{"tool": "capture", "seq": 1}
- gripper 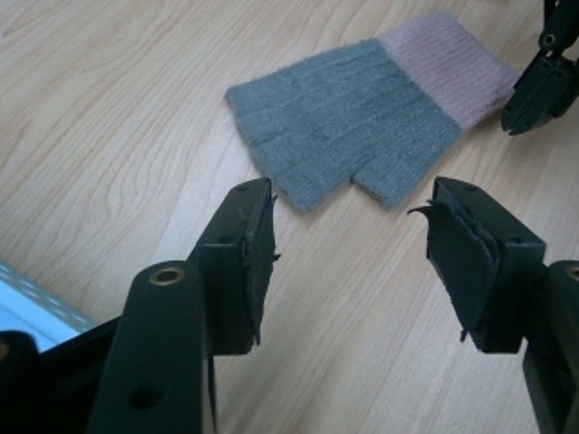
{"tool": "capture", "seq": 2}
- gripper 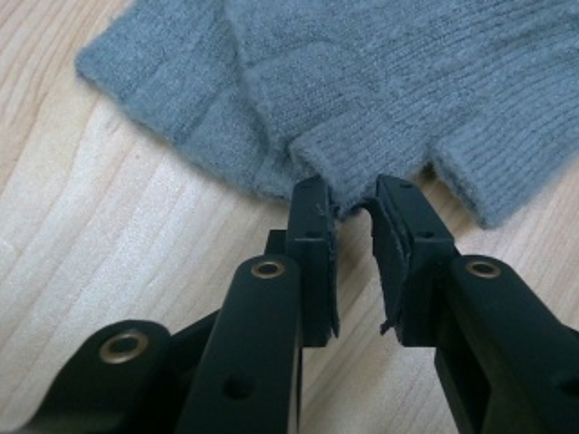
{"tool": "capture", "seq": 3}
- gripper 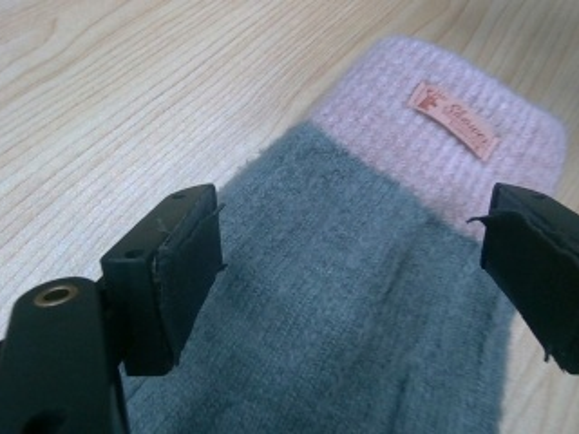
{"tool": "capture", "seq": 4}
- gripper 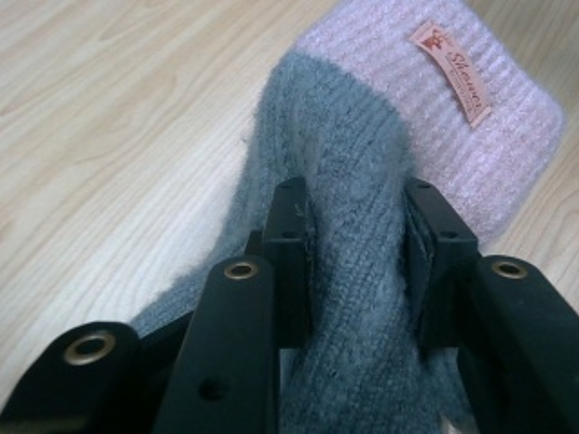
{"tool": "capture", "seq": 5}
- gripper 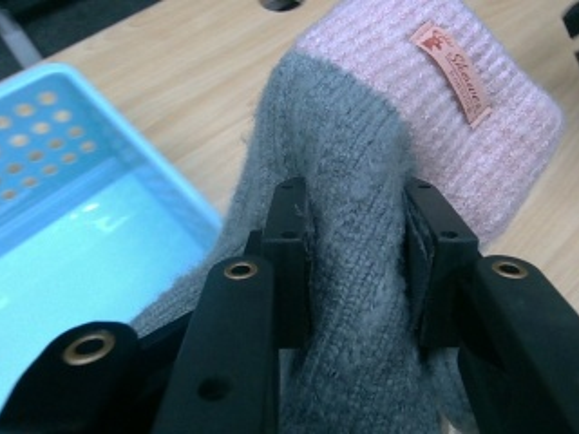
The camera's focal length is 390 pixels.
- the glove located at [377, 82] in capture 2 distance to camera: 109 millimetres.
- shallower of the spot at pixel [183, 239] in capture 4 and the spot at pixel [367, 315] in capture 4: The spot at pixel [367, 315] in capture 4.
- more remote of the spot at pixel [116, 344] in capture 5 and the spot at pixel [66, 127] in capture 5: The spot at pixel [66, 127] in capture 5.
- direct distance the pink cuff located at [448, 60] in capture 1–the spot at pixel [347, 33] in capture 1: 69 millimetres.
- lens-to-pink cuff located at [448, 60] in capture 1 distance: 249 millimetres.
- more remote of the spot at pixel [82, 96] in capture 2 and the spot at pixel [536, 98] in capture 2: The spot at pixel [82, 96] in capture 2.
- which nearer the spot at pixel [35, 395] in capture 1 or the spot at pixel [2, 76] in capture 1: The spot at pixel [35, 395] in capture 1.
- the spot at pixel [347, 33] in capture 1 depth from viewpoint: 261 millimetres.
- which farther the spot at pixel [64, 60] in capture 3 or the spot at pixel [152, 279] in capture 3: The spot at pixel [64, 60] in capture 3.
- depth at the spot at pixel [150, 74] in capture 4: 252 millimetres.
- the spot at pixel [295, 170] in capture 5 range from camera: 111 millimetres.
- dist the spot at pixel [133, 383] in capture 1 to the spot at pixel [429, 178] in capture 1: 198 millimetres.
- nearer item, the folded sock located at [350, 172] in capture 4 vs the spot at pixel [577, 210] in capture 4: The folded sock located at [350, 172] in capture 4.
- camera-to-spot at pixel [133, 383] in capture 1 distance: 54 millimetres.
